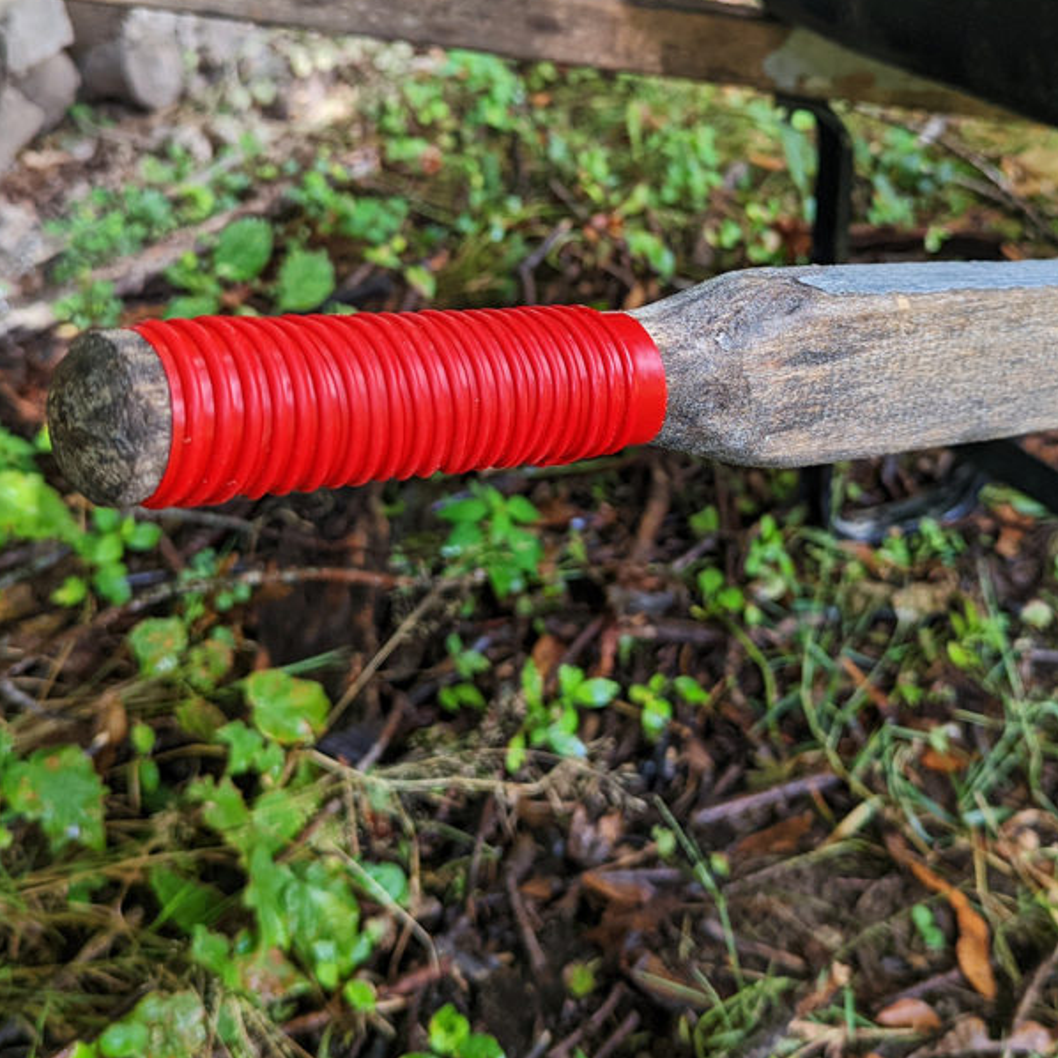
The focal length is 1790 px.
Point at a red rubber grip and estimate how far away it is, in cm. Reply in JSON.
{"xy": [398, 397], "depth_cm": 40.4}
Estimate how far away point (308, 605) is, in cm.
71.2
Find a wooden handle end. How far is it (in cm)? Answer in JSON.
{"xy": [112, 418], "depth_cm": 38.6}
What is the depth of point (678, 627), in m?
0.732
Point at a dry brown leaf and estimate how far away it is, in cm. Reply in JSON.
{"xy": [965, 919], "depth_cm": 62.9}
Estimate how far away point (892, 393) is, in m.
0.459
